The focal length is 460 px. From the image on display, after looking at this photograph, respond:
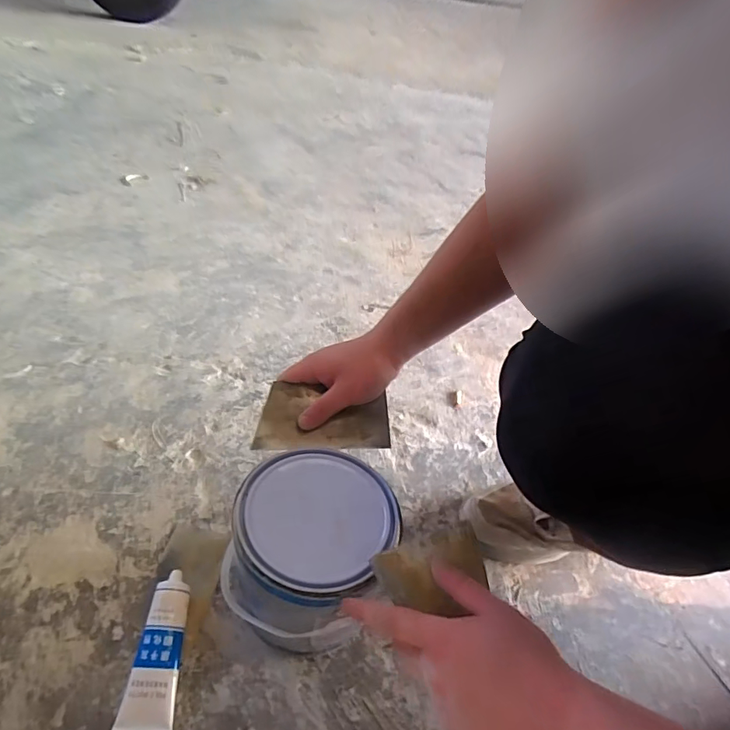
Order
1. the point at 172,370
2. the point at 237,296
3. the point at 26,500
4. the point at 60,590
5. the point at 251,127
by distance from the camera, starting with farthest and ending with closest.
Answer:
the point at 251,127 → the point at 237,296 → the point at 172,370 → the point at 26,500 → the point at 60,590

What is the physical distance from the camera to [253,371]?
0.763 meters

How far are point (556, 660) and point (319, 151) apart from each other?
1537 millimetres

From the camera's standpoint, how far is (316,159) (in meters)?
1.485

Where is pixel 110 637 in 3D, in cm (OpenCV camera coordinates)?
(-26.6, 28.3, 43.0)

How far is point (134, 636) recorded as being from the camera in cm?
43.6

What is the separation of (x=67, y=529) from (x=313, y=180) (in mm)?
1128

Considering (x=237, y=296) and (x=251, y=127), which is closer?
(x=237, y=296)

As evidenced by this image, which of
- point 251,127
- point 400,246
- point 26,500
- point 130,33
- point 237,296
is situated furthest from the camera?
point 130,33

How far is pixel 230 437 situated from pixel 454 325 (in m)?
0.353

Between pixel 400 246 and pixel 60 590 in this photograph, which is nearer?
pixel 60 590

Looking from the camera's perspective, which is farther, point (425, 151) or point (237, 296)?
point (425, 151)

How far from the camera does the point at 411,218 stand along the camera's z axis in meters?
1.357

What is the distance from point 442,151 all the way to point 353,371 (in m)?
1.545

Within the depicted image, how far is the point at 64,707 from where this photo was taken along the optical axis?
0.378m

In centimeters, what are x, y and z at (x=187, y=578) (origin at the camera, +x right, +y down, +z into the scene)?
(-20.3, 24.4, 48.7)

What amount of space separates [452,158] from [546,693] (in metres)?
1.758

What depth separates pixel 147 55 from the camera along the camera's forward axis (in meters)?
2.120

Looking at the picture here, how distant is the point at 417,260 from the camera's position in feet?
3.878

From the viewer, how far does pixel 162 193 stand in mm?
1181

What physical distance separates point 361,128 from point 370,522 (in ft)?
5.687

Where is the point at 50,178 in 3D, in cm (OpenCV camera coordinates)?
(-77.3, -45.0, 112.3)

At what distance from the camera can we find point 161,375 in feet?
2.357
